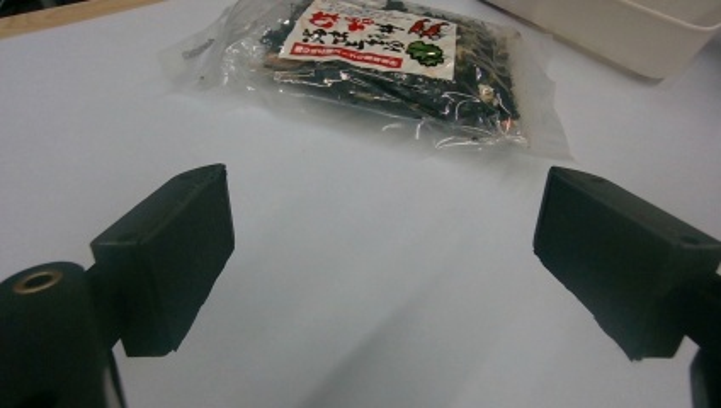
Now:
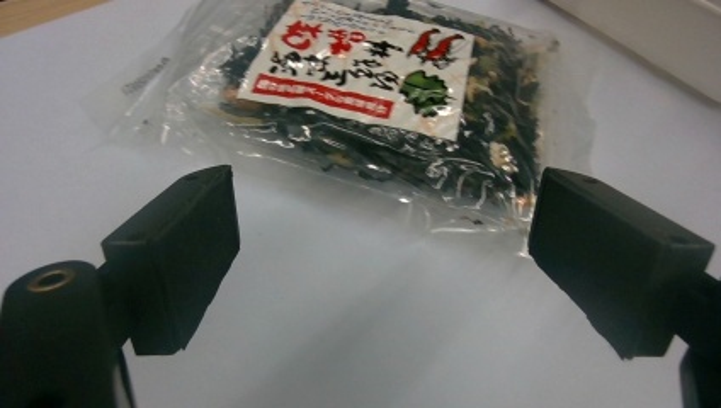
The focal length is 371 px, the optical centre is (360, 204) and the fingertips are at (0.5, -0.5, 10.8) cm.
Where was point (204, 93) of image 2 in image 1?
[251, 54]
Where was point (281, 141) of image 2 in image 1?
[318, 84]
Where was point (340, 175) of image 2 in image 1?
[366, 106]
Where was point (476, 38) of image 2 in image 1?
[459, 25]
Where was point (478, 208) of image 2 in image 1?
[474, 127]
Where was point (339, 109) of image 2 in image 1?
[361, 63]
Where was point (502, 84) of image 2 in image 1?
[482, 51]
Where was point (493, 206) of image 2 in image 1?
[486, 125]
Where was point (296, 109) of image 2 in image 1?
[328, 62]
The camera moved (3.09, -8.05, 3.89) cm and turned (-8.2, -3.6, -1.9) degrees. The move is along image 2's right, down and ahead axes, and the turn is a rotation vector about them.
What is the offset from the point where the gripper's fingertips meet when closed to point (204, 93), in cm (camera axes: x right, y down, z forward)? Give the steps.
Same point in image 1: (251, 54)
Lens distortion: small
Corrected for the turn = (251, 54) rotated by (8.2, 3.6, 1.9) degrees = (275, -12)
Shift in y = -12 - 93 = -105 px
Pixels from centre = -12 - 204 = -216 px
Depth = (focal length * move down - pixels from centre * move ahead) / shift = (371 * (-8.05) - (-216) * 3.89) / (-105) = (-2986.55 - (-840.24)) / (-105) = -2146.31 / (-105) = 20.4 cm
Right of the camera = (x - centre x) * depth / focal length = (204 - 360) * 20.4 / 371 = -8.6 cm
Down from the camera = (y - centre y) * depth / focal length = (93 - 204) * 20.4 / 371 = -6.1 cm
From the fingertips = (right, down, depth) - fingertips = (-8.6, -6.1, 20.4) - (0.5, -0.5, 10.8) = (-9.1, -5.6, 9.6) cm
If I closed now, would that point be between the fingertips? no
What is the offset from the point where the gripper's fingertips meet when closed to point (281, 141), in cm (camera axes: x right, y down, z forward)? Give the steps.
Same point in image 1: (318, 84)
Lens distortion: small
Corrected for the turn = (318, 84) rotated by (8.2, 3.6, 1.9) degrees = (345, 22)
Shift in y = 22 - 141 = -119 px
Pixels from centre = 22 - 204 = -182 px
Depth = (focal length * move down - pixels from centre * move ahead) / shift = (371 * (-8.05) - (-182) * 3.89) / (-119) = (-2986.55 - (-707.98)) / (-119) = -2278.57 / (-119) = 19.1 cm
Right of the camera = (x - centre x) * depth / focal length = (281 - 360) * 19.1 / 371 = -4.1 cm
Down from the camera = (y - centre y) * depth / focal length = (141 - 204) * 19.1 / 371 = -3.2 cm
From the fingertips = (right, down, depth) - fingertips = (-4.1, -3.2, 19.1) - (0.5, -0.5, 10.8) = (-4.6, -2.7, 8.3) cm
If I closed now, would that point be between the fingertips? no
